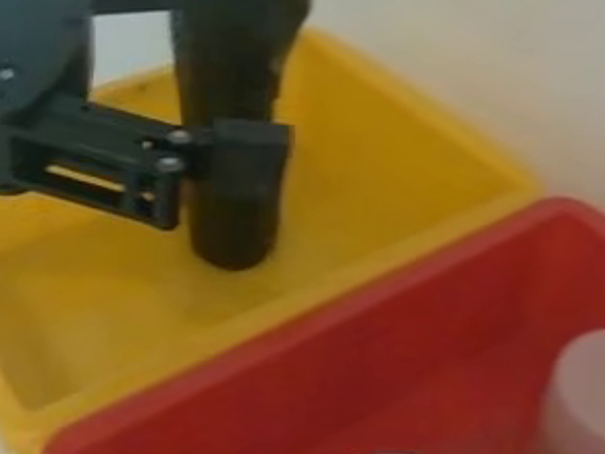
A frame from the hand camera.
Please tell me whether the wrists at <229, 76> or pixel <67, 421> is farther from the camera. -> The wrists at <229, 76>
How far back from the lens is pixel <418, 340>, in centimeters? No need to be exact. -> 33 cm
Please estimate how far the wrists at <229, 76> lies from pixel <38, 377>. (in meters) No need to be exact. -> 0.15 m
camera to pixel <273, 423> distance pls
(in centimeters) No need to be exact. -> 30 cm
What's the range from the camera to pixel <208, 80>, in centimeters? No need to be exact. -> 34 cm
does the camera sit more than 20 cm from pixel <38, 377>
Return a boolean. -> True
